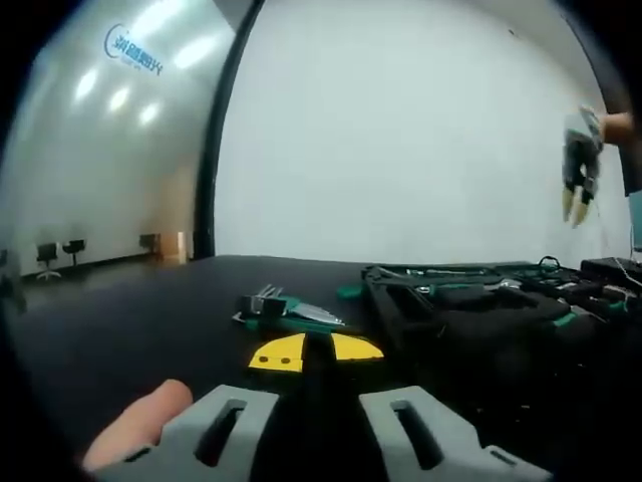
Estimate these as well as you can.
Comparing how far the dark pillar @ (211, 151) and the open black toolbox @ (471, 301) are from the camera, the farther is the dark pillar.
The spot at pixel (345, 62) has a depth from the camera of fifty-eight centimetres.
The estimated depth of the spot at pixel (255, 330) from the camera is eighteen centimetres.
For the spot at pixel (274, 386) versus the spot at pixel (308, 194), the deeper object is the spot at pixel (308, 194).
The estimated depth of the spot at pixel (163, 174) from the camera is forty-four centimetres.
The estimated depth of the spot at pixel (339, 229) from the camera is sixty-three centimetres.
